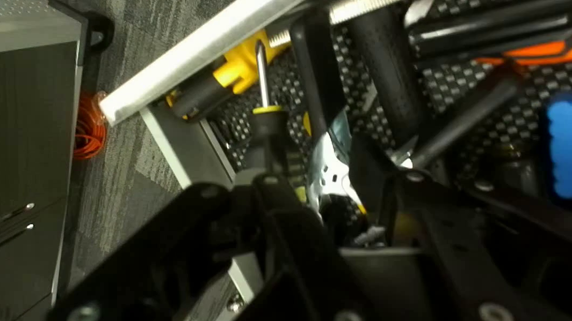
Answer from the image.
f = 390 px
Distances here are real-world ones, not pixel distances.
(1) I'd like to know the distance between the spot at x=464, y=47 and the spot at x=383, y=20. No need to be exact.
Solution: 51 mm.
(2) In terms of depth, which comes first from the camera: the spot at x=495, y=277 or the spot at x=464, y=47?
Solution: The spot at x=495, y=277.
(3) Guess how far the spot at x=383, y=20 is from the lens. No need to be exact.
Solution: 247 mm.
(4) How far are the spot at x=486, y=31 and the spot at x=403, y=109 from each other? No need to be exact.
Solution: 63 mm.
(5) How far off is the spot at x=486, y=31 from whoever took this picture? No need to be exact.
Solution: 234 mm.
